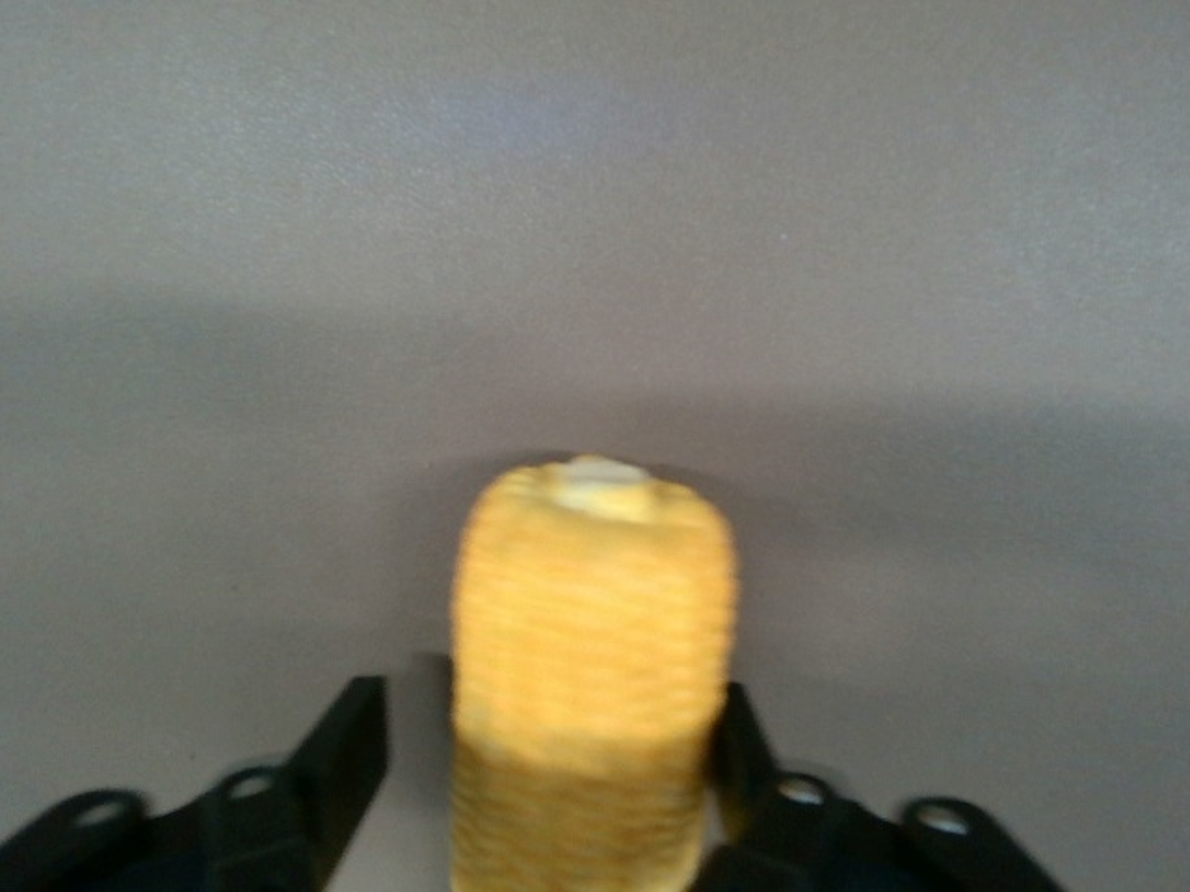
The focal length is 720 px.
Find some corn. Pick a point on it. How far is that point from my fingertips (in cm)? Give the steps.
Where the fingertips would meet: at (552, 710), depth ≈ 16.4 cm
Corn: at (597, 567), depth ≈ 11.5 cm
Ahead = object depth - fingertip depth = 11.5 - 16.4 = -4.9 cm
Right of the fingertips ≈ 1.0 cm
Down from the fingertips ≈ -4.1 cm
Total distance = √(ahead² + right² + down²) = √((-4.9)² + 1.0² + (-4.1)²) = 6.5 cm
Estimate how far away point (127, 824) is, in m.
0.102
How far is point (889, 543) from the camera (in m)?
0.153
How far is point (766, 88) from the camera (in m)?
0.136
